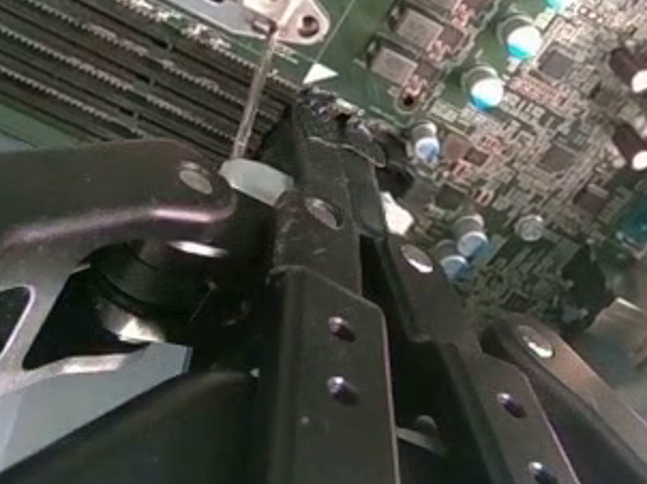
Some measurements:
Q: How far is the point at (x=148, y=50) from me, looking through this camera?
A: It's 8.0 in away.
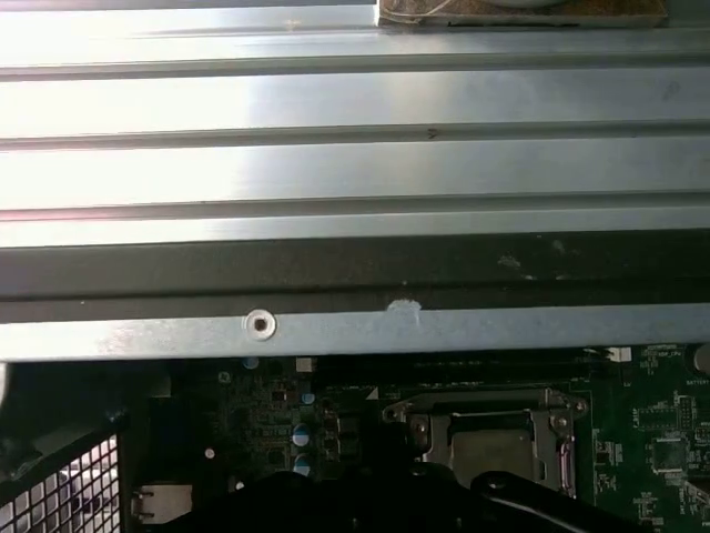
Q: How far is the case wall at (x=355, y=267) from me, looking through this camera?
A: It's 2.7 in away.
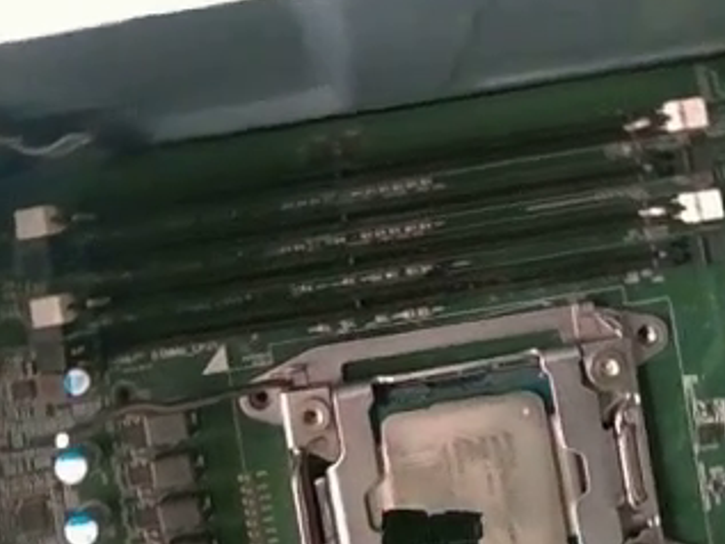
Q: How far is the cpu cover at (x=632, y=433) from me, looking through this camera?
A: It's 8.4 in away.
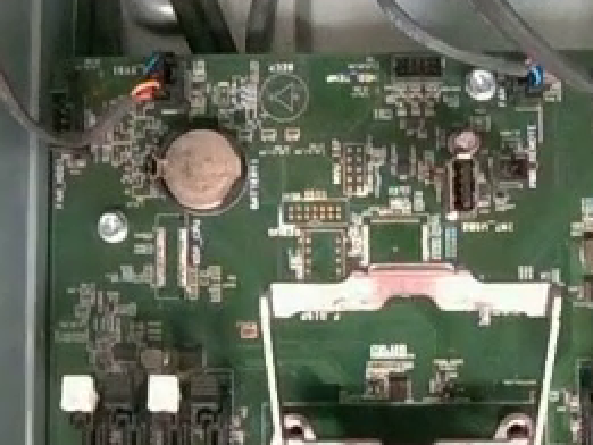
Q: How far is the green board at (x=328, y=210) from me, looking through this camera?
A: It's 9.1 in away.
